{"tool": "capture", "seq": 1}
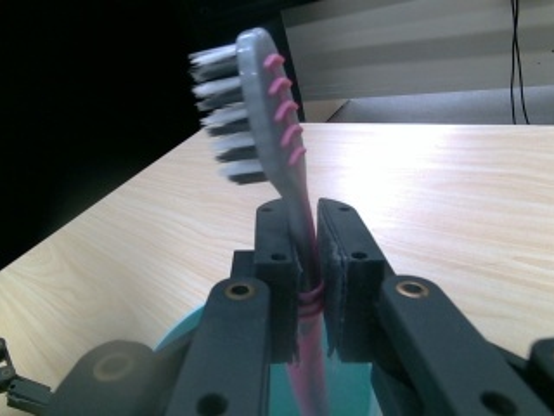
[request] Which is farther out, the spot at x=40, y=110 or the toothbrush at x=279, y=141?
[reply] The spot at x=40, y=110.
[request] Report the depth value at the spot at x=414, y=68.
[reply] 141.3 centimeters.
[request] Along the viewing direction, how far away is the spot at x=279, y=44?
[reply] 122.3 centimeters.
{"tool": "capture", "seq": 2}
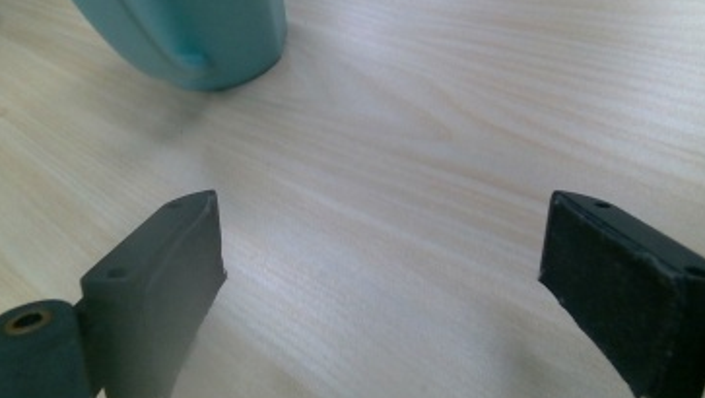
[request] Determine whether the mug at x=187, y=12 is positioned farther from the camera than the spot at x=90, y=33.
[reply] No.
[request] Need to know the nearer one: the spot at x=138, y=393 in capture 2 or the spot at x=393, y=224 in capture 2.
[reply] The spot at x=138, y=393 in capture 2.
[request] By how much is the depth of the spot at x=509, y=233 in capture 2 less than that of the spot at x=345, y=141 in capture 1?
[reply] 31.3 centimeters.
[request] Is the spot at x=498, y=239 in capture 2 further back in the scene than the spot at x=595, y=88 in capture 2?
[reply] No.
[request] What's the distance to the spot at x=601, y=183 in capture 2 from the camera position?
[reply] 14.9 centimeters.
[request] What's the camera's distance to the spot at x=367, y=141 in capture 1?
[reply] 43.6 centimeters.
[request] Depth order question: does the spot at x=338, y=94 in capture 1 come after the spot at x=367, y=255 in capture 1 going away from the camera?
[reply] Yes.
